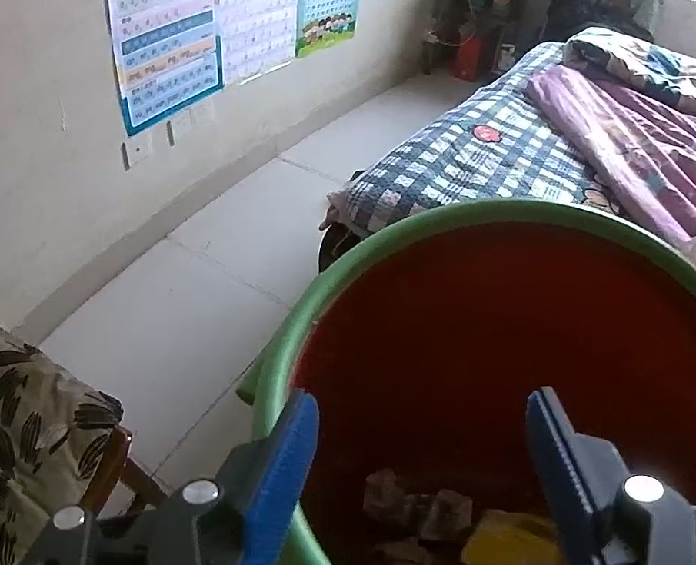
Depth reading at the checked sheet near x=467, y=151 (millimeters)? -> 1018 millimetres.
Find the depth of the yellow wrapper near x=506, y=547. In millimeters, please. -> 240 millimetres.
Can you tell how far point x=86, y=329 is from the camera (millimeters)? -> 1250 millimetres.
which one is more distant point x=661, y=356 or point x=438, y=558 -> Point x=438, y=558.
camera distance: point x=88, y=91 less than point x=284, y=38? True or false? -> True.
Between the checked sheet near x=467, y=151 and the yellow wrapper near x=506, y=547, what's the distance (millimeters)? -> 920 millimetres.
